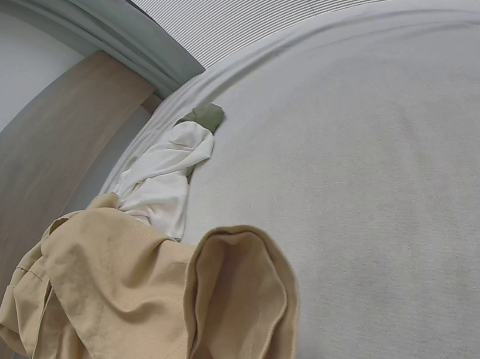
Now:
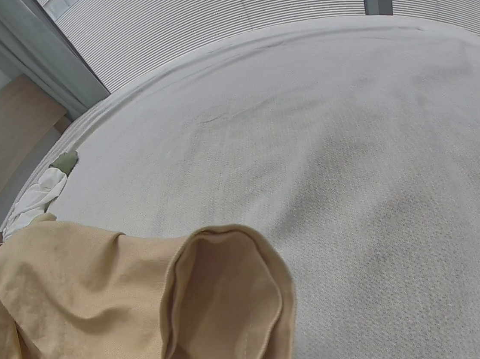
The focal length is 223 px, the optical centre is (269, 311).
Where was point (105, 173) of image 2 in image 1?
[350, 125]
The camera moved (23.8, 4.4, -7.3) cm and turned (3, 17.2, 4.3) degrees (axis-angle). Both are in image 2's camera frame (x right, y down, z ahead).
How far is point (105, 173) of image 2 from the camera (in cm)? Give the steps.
In image 1: (350, 125)
Lens distortion: too large to triangulate
Estimated depth: about 23.8 cm
